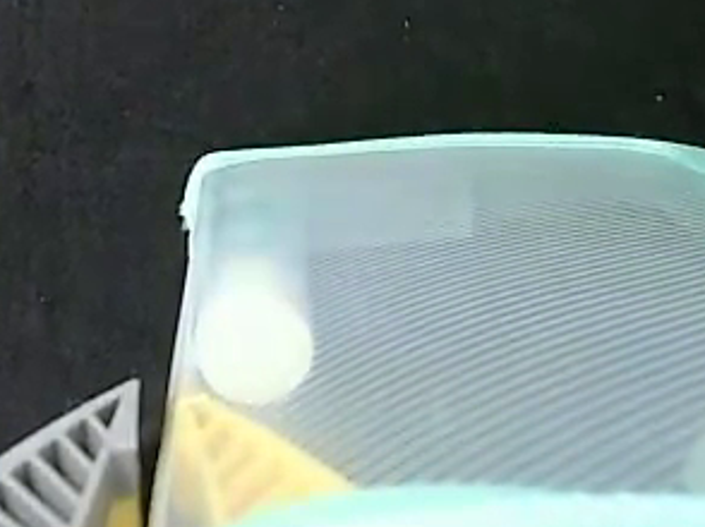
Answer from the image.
Question: How much distance separates the camera from pixel 655,63?
Answer: 10.1 inches

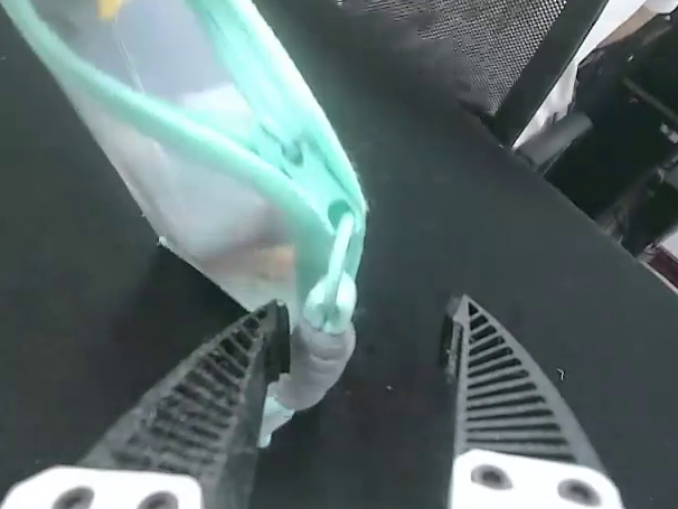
Question: How much distance separates the camera from pixel 388,285?
Answer: 13.3 inches

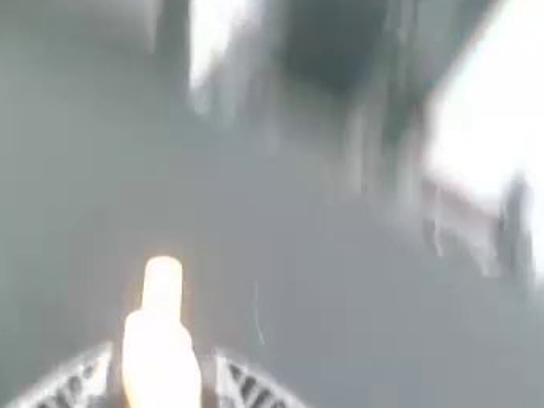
Question: How much distance separates the camera from pixel 312,219?
Answer: 19.1 inches

